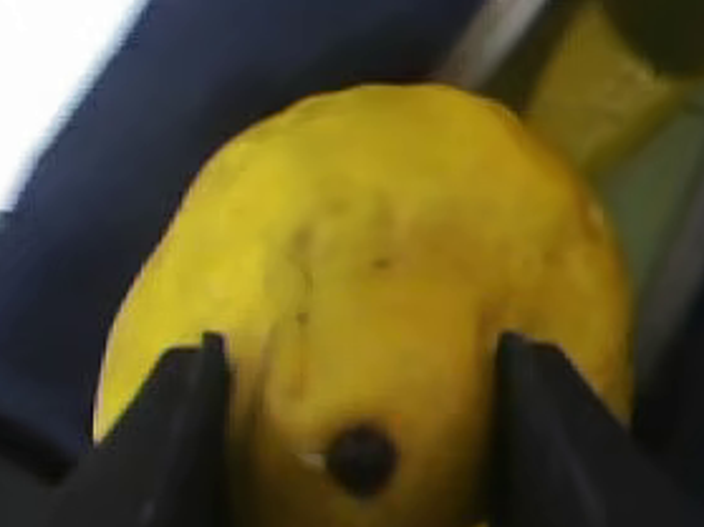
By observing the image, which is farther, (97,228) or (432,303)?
(97,228)

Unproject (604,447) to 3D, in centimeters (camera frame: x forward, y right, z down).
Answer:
(9.7, 1.9, 1.4)

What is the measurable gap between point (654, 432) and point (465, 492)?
70 millimetres

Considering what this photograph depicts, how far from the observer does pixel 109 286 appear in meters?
0.214

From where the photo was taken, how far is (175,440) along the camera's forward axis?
0.097m

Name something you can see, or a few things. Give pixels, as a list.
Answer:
- banana (604, 84)

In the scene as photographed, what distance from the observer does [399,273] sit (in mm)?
111

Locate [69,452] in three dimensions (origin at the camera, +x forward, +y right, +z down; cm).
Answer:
(23.1, -5.2, 3.4)

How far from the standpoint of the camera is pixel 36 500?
9.20 inches

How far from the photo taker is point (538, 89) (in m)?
0.178

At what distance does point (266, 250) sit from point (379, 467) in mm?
24

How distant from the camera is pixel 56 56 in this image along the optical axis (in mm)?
514

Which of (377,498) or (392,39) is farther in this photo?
(392,39)

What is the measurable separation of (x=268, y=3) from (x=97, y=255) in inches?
2.15

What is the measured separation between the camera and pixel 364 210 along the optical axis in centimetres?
11.6

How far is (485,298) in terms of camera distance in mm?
116

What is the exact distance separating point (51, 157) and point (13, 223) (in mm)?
15
